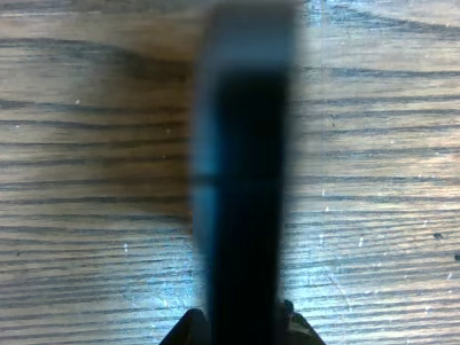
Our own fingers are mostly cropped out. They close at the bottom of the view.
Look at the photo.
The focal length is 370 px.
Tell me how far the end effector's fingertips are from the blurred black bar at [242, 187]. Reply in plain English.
1.5 inches.
